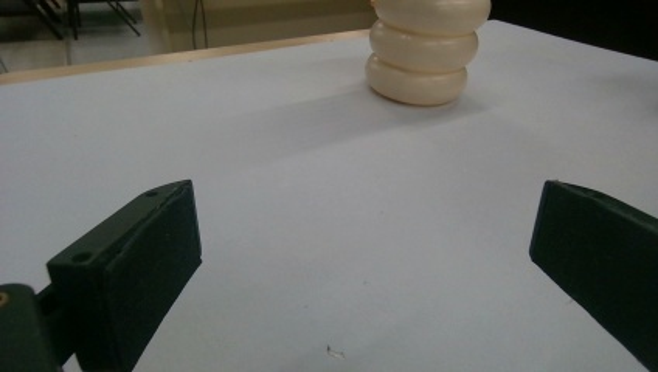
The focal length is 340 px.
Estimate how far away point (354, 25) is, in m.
1.794
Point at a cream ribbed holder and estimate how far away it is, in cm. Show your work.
Position in the image: (424, 36)
Edge pixels: (373, 52), (474, 52)
Apparent span = 474 - 373 = 101 px
True span: about 9.2 cm
Depth = focal length * true span / apparent span = 340 * 9.2 / 101 = 31.0 cm
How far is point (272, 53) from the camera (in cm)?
43.3
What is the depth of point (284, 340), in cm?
14.3
